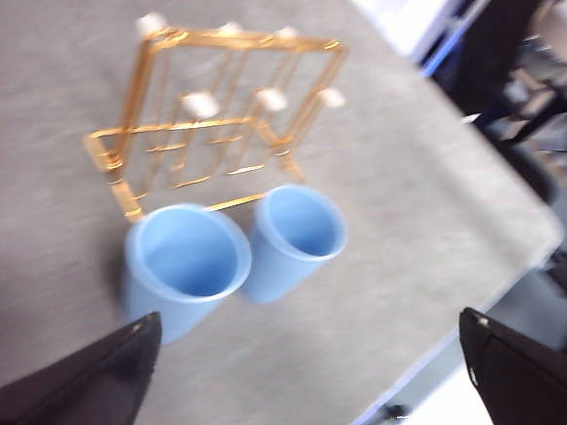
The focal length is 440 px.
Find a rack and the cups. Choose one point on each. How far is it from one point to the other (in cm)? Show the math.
Rack: at (241, 39), depth: about 39.8 cm
Cups: at (187, 258), depth: about 37.9 cm
Offset in the image plane: about 20.0 cm
Depth offset = 39.8 - 37.9 = 1.9 cm
Distance = sqrt(offset in the image plane^2 + depth offset^2) = sqrt(20.0^2 + 1.9^2) = 20.1 cm
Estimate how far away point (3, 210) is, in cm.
38.2
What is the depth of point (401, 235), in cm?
62.7
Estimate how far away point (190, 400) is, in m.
0.366
